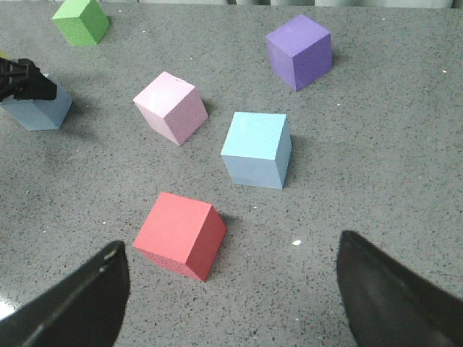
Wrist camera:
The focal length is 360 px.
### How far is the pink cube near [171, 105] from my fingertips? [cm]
34.7 cm

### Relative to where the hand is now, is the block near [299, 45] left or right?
right

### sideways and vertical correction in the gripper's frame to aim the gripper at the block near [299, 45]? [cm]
8.1 cm to the right and 5.5 cm up

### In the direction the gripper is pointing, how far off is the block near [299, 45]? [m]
0.369 m

